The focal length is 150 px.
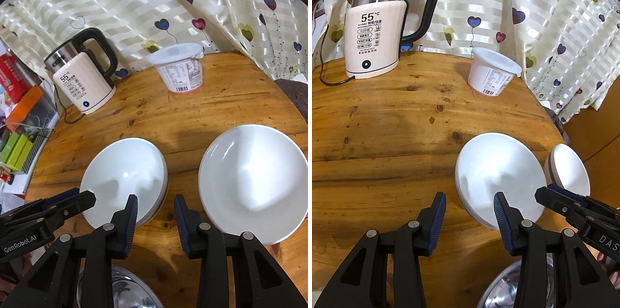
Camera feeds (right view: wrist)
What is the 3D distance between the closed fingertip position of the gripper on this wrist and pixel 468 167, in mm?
27

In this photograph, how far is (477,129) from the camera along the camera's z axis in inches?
9.84

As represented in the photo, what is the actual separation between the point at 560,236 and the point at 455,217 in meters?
0.127

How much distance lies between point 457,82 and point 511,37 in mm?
321

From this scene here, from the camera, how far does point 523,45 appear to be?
1.174ft

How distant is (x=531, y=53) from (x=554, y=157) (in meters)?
0.536

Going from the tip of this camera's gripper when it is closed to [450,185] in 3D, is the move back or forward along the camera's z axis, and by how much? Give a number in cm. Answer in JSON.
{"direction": "forward", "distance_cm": 5.3}

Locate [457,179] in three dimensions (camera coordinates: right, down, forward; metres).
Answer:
(-0.007, 0.022, 0.122)

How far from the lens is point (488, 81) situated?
28.0 centimetres

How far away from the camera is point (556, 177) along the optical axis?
0.566 feet

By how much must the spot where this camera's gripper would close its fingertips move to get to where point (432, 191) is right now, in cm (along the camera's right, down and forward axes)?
(-4.3, 0.6, 4.2)

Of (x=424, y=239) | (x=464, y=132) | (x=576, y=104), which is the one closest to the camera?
(x=424, y=239)

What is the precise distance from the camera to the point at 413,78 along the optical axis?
0.275 metres

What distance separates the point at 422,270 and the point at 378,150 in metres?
0.161

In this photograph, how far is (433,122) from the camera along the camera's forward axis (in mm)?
226

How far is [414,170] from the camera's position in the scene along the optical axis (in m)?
0.177

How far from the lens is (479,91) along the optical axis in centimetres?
31.0

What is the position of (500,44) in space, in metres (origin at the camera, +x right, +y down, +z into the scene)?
(0.132, -0.427, 0.437)

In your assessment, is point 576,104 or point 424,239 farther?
point 576,104

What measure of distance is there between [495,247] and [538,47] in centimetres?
66.4

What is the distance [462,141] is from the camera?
225mm

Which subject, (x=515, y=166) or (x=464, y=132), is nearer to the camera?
(x=515, y=166)

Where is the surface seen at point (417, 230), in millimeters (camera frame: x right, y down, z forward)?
(-28, 43, 72)

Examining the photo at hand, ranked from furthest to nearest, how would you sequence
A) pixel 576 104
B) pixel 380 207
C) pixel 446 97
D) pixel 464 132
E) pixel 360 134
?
pixel 576 104 > pixel 446 97 > pixel 464 132 > pixel 360 134 > pixel 380 207

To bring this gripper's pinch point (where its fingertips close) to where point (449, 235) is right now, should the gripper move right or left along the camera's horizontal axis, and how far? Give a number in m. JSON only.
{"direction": "left", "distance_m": 0.021}

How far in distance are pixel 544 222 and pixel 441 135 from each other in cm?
21.8

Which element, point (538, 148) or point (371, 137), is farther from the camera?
point (538, 148)
